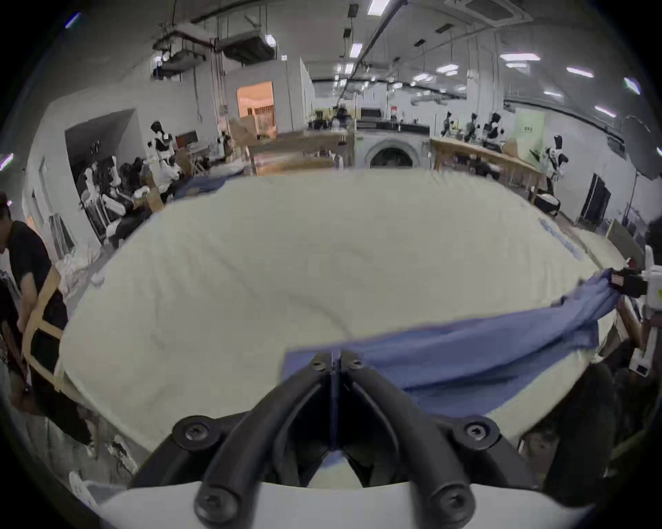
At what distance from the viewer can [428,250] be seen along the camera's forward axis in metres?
0.383

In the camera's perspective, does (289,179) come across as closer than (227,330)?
No

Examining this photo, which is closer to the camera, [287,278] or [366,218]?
[287,278]

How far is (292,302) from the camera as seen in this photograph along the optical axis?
29.0 centimetres

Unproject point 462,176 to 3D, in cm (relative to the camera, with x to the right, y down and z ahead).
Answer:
(77.0, -52.3, 90.8)

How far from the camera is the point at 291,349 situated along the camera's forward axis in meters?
0.232

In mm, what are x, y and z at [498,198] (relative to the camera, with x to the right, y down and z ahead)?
(786, -312, 668)

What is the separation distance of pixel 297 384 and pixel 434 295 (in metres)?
0.279

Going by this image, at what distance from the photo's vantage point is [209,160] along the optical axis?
9.420ft

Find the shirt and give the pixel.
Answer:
(465, 353)

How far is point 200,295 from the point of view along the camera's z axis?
0.301m

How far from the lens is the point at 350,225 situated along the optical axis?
18.23 inches

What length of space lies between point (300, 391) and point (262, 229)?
436 mm

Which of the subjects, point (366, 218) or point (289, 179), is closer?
point (366, 218)

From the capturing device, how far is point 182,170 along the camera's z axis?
100.91 inches

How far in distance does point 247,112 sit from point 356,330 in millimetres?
6773

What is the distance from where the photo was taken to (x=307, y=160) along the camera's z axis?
1.785 m

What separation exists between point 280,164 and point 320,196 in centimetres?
144.1
